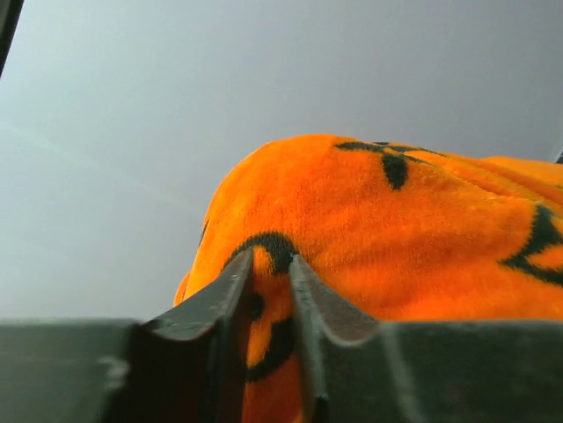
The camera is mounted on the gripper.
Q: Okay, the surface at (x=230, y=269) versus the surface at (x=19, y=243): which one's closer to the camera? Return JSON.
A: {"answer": "surface at (x=230, y=269)"}
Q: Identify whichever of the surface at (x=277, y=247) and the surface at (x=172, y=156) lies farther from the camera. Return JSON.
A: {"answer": "surface at (x=172, y=156)"}
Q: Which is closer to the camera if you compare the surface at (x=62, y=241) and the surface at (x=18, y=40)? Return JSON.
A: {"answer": "surface at (x=18, y=40)"}
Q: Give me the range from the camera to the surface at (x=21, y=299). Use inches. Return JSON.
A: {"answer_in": 24.4}
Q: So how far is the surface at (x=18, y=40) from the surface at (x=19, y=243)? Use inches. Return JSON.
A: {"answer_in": 12.8}
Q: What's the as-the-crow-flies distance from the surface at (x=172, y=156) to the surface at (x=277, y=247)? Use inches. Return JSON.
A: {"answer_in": 18.9}
